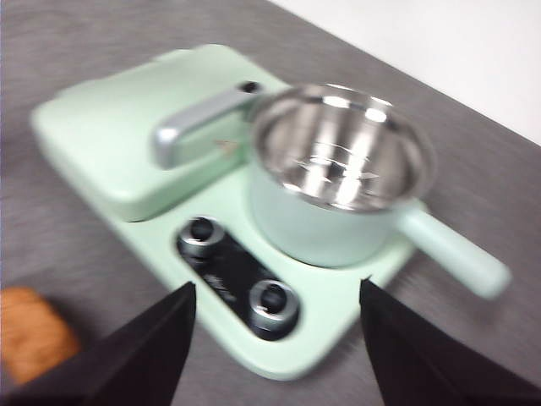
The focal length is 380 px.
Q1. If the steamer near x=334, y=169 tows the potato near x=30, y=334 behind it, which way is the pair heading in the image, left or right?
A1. Right

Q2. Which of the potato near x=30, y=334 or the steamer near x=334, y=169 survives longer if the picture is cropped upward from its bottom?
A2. The steamer

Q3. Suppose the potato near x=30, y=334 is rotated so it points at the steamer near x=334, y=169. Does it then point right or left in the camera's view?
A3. Right

